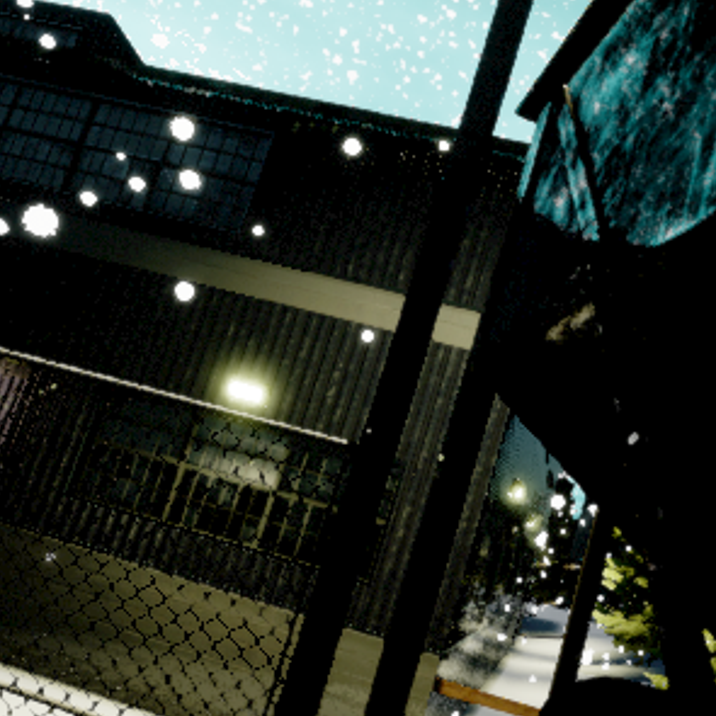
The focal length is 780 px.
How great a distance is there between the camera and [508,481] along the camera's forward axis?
10.9 metres

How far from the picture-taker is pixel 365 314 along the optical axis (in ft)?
32.0

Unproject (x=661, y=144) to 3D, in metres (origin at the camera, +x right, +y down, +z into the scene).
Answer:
(0.70, -0.49, 1.74)

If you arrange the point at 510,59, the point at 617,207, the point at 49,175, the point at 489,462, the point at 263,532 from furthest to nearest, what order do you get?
the point at 49,175
the point at 263,532
the point at 489,462
the point at 510,59
the point at 617,207

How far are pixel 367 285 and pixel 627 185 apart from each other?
26.2 ft

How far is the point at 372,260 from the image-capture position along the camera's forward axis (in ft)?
32.6

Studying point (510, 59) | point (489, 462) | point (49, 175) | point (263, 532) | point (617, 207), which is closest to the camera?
point (617, 207)

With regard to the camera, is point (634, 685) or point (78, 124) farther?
point (78, 124)

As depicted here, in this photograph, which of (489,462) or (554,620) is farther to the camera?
(554,620)

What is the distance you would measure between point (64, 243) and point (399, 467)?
5.38 meters

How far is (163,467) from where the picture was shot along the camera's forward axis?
1002 centimetres

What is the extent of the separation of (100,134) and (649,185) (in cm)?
1101

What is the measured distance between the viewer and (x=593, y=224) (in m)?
1.98

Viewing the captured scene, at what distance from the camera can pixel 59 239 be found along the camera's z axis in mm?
11139

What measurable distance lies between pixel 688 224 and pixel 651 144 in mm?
430

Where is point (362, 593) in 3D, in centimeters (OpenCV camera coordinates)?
(10, 270, 880)

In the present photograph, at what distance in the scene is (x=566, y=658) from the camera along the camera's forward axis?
2763 mm

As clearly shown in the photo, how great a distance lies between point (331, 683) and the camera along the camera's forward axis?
8609 millimetres

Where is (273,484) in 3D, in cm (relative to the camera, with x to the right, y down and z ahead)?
(-95, 155, 960)

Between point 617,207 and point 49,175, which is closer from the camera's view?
point 617,207

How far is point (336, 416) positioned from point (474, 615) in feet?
12.6

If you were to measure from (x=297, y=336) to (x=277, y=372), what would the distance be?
510mm

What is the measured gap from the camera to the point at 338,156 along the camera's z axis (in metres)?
10.5
